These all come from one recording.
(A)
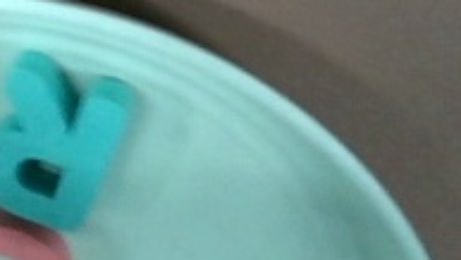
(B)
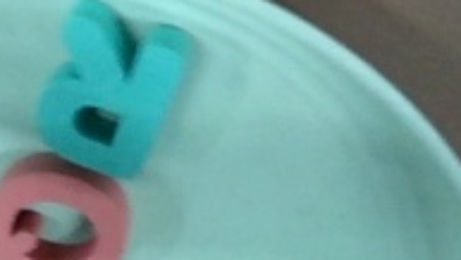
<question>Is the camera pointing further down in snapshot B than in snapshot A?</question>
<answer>yes</answer>
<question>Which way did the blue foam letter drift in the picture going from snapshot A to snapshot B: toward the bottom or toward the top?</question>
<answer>toward the top</answer>
